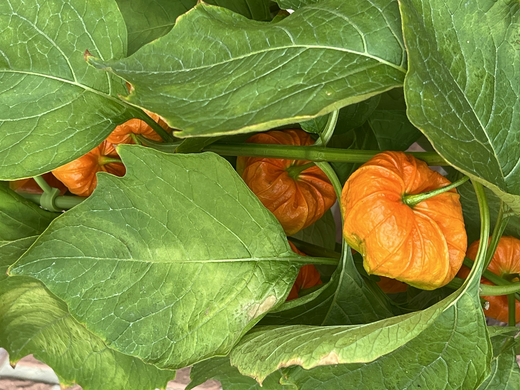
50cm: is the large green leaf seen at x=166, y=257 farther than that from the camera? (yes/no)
No
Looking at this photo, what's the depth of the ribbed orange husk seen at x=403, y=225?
The distance between the lens and the ribbed orange husk seen at x=403, y=225 is 26.1cm.
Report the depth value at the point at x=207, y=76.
From the lens, the point at x=207, y=76 is about 23.3cm away.
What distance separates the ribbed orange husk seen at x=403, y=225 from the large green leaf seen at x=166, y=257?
As the crow flies, the ribbed orange husk seen at x=403, y=225 to the large green leaf seen at x=166, y=257 is 8.4cm.
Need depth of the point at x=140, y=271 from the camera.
The distance between the camera and the point at x=140, y=271 comes out to 26.1cm.
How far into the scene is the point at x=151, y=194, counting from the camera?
The distance from the camera to the point at x=151, y=194 is 25.9cm.
